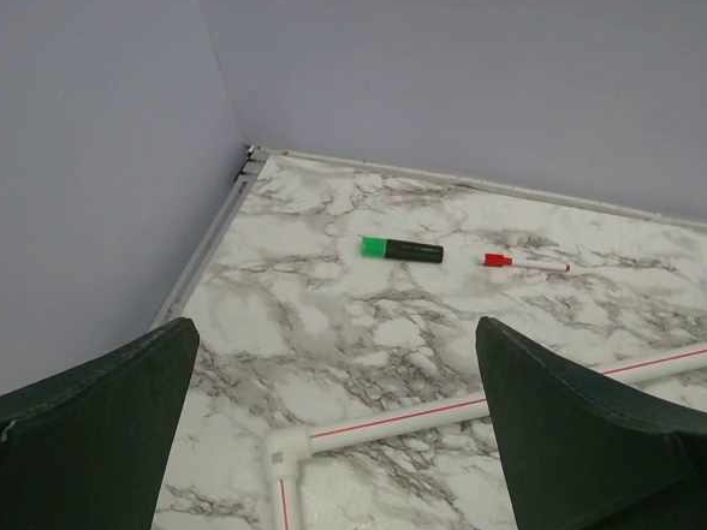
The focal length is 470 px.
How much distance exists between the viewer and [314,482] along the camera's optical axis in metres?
0.46

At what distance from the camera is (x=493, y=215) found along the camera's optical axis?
2.107 feet

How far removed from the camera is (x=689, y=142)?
547mm

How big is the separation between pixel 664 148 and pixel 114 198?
2.106 ft

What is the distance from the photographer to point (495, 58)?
0.54m

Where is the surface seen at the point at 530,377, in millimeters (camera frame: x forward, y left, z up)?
(102, -39, -25)

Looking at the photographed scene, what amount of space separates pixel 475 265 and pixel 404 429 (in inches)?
9.13

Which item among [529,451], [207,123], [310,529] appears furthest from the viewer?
[207,123]

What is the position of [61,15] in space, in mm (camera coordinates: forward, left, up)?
(408, 253, 217)

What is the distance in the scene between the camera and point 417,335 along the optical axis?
0.54 metres

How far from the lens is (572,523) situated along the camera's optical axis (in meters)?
0.08

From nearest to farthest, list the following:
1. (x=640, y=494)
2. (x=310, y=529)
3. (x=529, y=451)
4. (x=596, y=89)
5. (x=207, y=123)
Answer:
(x=640, y=494) < (x=529, y=451) < (x=310, y=529) < (x=596, y=89) < (x=207, y=123)

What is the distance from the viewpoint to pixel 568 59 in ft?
1.69

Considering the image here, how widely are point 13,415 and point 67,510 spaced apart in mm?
22

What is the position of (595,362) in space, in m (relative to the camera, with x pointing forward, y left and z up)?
(0.514, -0.268, -0.108)

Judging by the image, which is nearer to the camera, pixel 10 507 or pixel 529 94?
pixel 10 507

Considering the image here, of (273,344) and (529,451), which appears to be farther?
(273,344)

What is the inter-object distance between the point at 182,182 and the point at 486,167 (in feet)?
1.37

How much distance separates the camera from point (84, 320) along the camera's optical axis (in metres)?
0.50

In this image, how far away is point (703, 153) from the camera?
553 mm

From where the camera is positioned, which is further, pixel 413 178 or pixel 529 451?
pixel 413 178

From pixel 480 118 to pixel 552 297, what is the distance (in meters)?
0.24

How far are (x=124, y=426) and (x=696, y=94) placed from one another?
2.034ft
